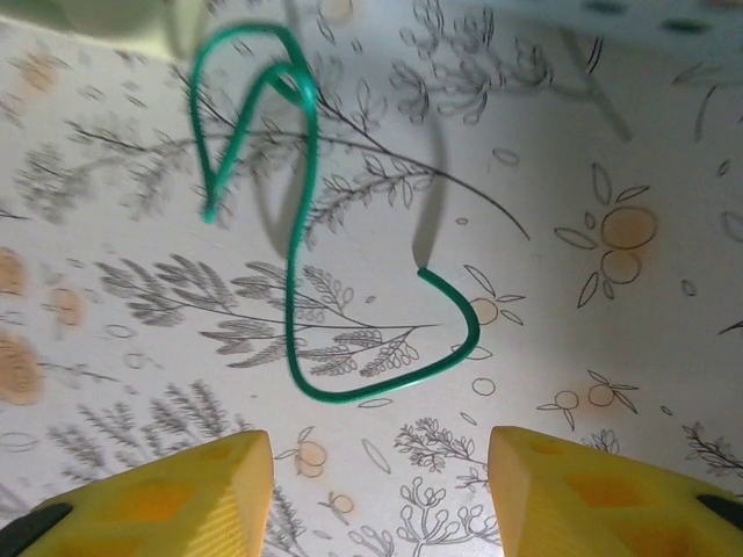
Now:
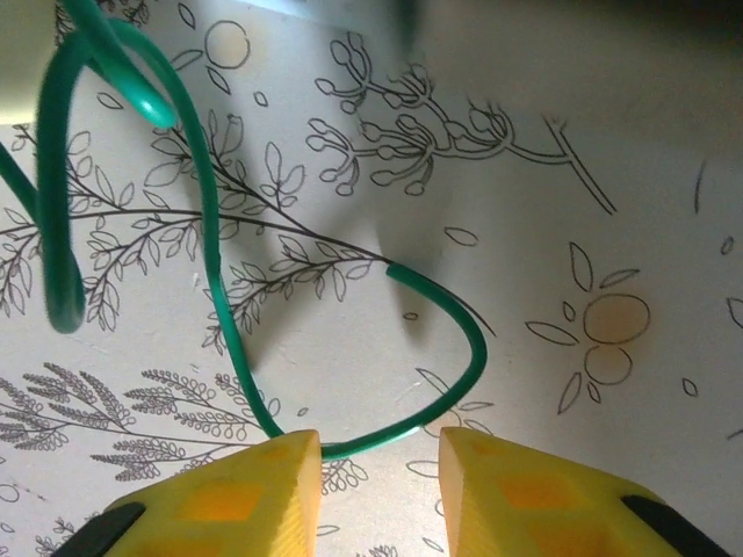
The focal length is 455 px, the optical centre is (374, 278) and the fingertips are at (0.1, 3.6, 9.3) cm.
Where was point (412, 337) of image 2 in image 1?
[463, 238]
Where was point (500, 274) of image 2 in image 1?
[536, 188]
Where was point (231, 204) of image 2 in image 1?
[328, 128]
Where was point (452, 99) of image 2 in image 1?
[504, 46]
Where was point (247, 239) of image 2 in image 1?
[338, 156]
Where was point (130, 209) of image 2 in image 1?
[249, 130]
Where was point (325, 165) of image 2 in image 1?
[402, 98]
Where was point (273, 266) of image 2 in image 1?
[356, 178]
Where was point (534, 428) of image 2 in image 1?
[557, 319]
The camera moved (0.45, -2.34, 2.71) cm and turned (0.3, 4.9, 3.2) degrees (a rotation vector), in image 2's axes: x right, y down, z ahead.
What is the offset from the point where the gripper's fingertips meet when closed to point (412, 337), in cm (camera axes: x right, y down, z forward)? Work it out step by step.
In image 1: (463, 238)
Lens distortion: small
With the camera's turn undone = (463, 238) rotated by (-0.3, -4.9, -3.2) degrees = (421, 237)
Disparity in y = 237 - 337 = -100 px
Pixels from centre = 237 - 278 = -41 px
Depth = (focal length * move down - pixels from centre * move ahead) / disparity = (455 * (-2.34) - (-41) * 2.71) / (-100) = (-1064.7 - (-111.11)) / (-100) = -953.59 / (-100) = 9.5 cm
Right of the camera = (x - centre x) * depth / focal length = (412 - 374) * 9.5 / 455 = 0.8 cm
Down from the camera = (y - centre y) * depth / focal length = (337 - 278) * 9.5 / 455 = 1.2 cm
From the fingertips = (right, down, depth) - fingertips = (0.8, 1.2, 9.5) - (0.1, 3.6, 9.3) = (0.7, -2.4, 0.2) cm
Between the fingers? no
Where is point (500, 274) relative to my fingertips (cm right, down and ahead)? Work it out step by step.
In image 1: (536, 188)
Lens distortion: small
With the camera's turn undone = (536, 188) rotated by (-0.3, -4.9, -3.2) degrees = (488, 185)
Disparity in y = 185 - 274 = -89 px
Pixels from centre = 185 - 278 = -93 px
Depth = (focal length * move down - pixels from centre * move ahead) / disparity = (455 * (-2.34) - (-93) * 2.71) / (-89) = (-1064.7 - (-252.03)) / (-89) = -812.67 / (-89) = 9.1 cm
Right of the camera = (x - centre x) * depth / focal length = (500 - 374) * 9.1 / 455 = 2.5 cm
Down from the camera = (y - centre y) * depth / focal length = (274 - 278) * 9.1 / 455 = -0.1 cm
From the fingertips = (right, down, depth) - fingertips = (2.5, -0.1, 9.1) - (0.1, 3.6, 9.3) = (2.4, -3.7, -0.2) cm
Between the fingers? no
